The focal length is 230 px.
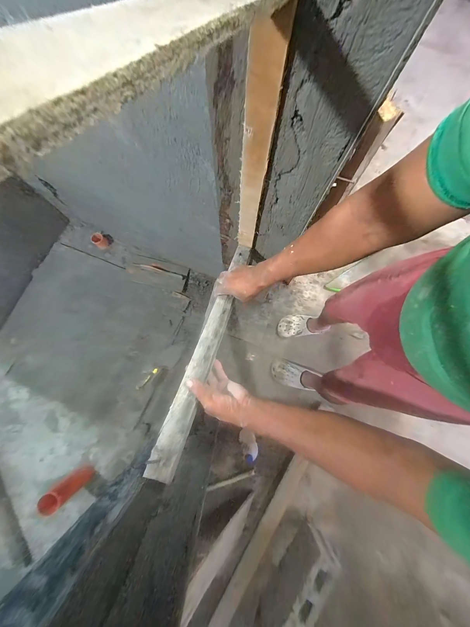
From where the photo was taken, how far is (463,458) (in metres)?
1.02

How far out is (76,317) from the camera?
4.059 ft

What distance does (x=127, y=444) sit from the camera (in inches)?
45.31

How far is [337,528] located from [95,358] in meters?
1.63

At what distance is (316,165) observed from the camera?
35.3 centimetres

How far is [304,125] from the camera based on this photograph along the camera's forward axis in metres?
0.31

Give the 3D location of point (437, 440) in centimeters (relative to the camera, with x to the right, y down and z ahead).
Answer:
(96.7, 60.6, 107.7)

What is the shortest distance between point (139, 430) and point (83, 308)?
0.72m

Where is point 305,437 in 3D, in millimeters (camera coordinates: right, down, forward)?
(111, 196, 355)

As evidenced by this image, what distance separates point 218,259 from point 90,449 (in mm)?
1153

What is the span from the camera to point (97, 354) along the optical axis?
122.0cm

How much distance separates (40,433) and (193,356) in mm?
1253

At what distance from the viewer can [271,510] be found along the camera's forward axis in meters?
1.18

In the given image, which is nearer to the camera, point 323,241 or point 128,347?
point 323,241

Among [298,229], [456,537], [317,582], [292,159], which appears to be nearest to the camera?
[456,537]

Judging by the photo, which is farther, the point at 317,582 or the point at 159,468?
the point at 317,582

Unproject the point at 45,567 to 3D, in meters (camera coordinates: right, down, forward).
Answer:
(-0.181, 0.242, 0.215)

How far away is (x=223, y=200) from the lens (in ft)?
1.78

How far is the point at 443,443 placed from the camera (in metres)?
1.06

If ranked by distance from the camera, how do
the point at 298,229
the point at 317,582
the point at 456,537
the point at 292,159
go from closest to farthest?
the point at 456,537
the point at 292,159
the point at 298,229
the point at 317,582

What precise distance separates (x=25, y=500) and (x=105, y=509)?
1.30m

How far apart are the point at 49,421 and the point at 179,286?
982 millimetres

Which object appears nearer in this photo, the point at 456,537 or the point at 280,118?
the point at 456,537
